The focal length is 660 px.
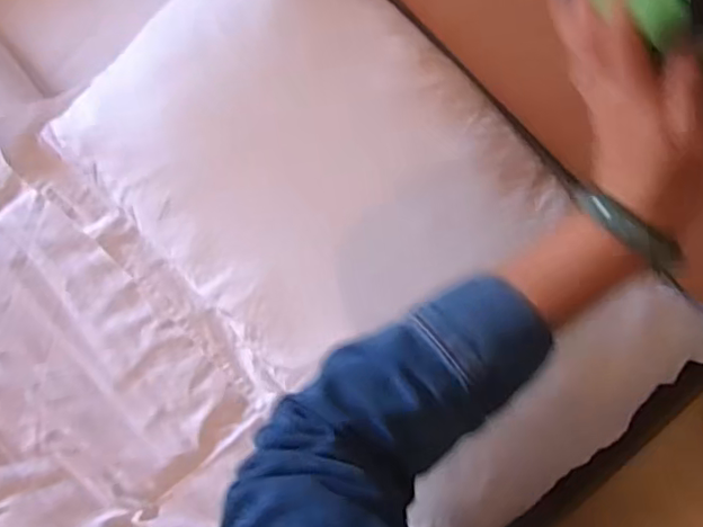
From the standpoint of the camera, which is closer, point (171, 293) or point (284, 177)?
point (284, 177)

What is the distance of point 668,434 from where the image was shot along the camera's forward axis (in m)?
0.710

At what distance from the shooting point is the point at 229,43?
2.335 feet

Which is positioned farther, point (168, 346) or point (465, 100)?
point (168, 346)

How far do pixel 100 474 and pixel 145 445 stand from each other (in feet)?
0.192

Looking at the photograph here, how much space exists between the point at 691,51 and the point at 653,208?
82 millimetres

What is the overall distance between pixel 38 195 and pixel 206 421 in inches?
13.27

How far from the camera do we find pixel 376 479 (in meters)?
0.352

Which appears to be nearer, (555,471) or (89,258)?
(555,471)

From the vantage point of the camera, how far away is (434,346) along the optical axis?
1.210 feet

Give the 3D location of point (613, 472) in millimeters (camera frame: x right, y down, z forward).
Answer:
(294, 233, 724)

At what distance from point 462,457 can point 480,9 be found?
0.477m

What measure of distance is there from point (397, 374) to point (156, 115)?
1.560 ft

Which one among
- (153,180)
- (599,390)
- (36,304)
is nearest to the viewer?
(599,390)

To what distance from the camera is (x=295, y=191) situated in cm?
68.2

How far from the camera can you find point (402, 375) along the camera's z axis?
0.369 metres

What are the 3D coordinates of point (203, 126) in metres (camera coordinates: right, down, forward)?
(-0.150, -0.143, 0.702)

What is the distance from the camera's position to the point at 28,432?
31.84 inches

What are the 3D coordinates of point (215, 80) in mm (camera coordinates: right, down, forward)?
(-138, -191, 702)

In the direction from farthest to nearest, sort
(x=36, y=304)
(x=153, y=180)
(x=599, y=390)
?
(x=36, y=304), (x=153, y=180), (x=599, y=390)

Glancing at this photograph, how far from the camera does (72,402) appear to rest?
2.660ft

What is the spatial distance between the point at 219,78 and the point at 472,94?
0.882ft

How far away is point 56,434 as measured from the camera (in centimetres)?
80.5
